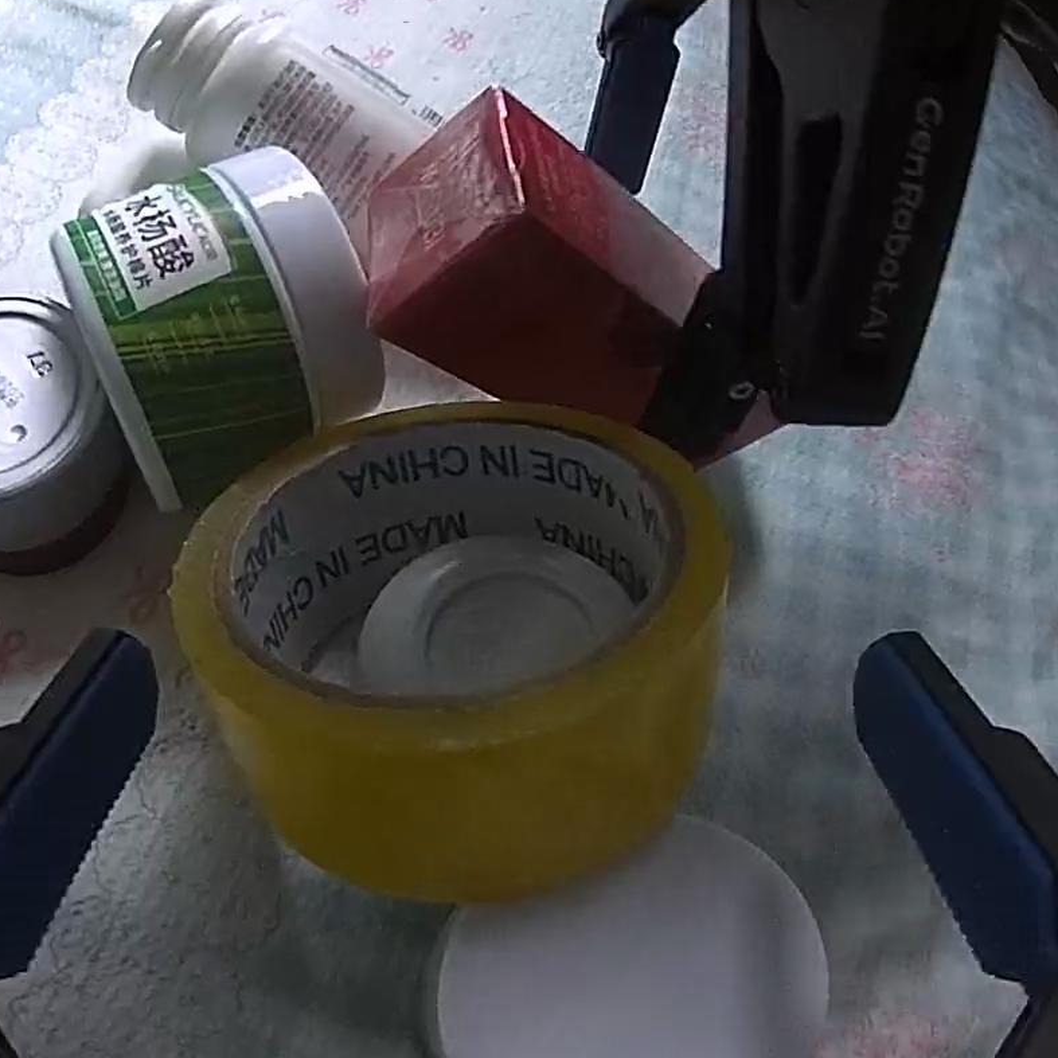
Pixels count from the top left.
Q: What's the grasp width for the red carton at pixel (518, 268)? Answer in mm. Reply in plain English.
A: The physical width of the red carton at pixel (518, 268) comes out to 69 mm.
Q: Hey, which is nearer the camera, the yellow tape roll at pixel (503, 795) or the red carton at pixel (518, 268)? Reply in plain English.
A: Of the yellow tape roll at pixel (503, 795) and the red carton at pixel (518, 268), the one in front from the camera's view is the yellow tape roll.
